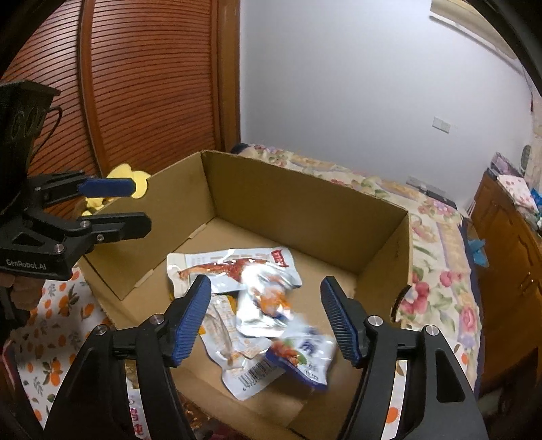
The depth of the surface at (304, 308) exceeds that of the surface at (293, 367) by 0.077 metres.
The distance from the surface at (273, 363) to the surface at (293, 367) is 0.024 metres.
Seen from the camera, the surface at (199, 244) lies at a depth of 0.315 metres.
